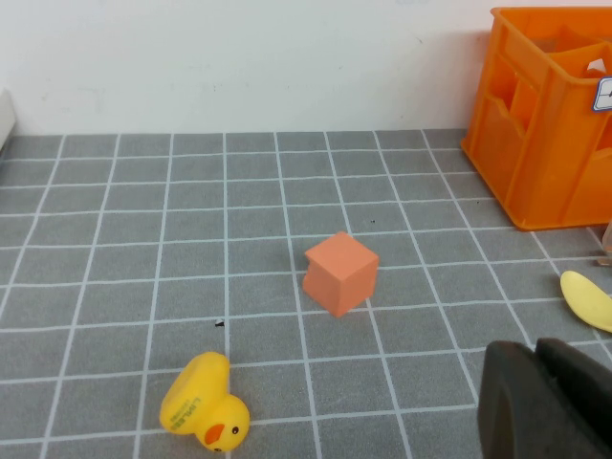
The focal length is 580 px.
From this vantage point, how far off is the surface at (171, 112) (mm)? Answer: It's roughly 546 millimetres from the lens.
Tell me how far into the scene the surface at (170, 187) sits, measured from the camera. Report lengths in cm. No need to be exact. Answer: It's roughly 49 centimetres from the lens.
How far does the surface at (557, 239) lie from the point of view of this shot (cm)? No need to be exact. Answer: The surface at (557, 239) sits about 46 centimetres away.
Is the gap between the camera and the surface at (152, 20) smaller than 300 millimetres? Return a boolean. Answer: False
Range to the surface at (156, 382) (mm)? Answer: Somewhere near 345 millimetres.
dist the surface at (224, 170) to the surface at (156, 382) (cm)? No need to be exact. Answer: I'd say 23 centimetres.
